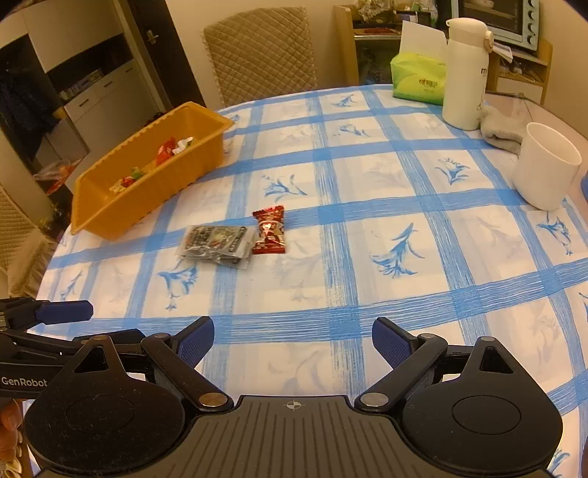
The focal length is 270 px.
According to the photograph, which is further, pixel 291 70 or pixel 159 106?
pixel 159 106

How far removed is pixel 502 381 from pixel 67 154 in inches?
103.95

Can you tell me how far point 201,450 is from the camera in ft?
0.132

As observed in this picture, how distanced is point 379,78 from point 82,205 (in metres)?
1.263

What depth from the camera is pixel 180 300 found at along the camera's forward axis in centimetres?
26.3

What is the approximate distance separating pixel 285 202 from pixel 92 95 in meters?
2.507

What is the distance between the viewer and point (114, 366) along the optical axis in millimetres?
62

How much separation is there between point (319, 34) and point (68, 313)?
134.7 centimetres

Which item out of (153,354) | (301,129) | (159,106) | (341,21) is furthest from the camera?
(159,106)

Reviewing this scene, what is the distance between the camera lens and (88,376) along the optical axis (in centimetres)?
5.4

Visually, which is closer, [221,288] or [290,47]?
[221,288]

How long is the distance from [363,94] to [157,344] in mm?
547

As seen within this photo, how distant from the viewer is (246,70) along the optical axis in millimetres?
944

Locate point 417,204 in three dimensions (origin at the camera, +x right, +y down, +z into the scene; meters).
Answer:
(0.136, -0.054, 0.276)

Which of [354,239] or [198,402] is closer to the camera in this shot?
[198,402]

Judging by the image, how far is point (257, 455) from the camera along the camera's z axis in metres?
0.041

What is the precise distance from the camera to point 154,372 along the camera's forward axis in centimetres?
7.3

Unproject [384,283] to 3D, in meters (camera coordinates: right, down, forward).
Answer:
(0.080, 0.026, 0.231)

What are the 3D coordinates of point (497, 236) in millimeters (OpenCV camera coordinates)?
(214, -18, 230)

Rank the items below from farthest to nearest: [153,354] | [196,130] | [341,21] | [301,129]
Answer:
1. [341,21]
2. [196,130]
3. [301,129]
4. [153,354]

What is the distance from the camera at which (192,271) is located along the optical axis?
11.11 inches

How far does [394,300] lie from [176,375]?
0.639 ft

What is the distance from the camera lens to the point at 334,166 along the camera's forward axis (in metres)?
0.339
